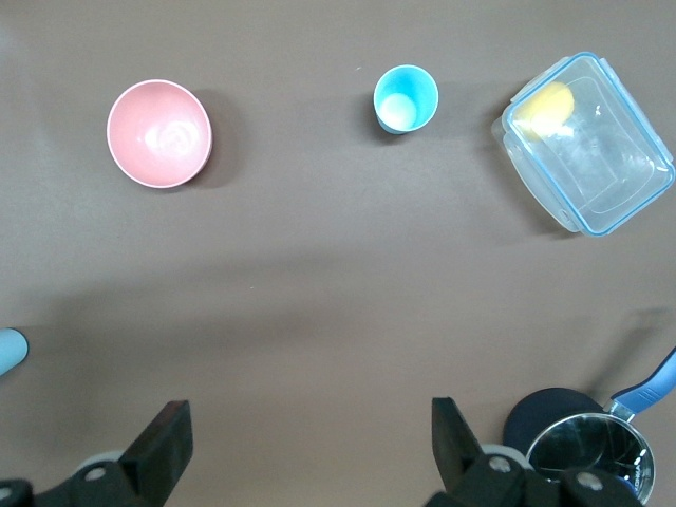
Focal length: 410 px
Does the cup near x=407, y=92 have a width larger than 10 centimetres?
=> Nope
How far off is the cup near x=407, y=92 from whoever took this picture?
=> About 54.9 centimetres
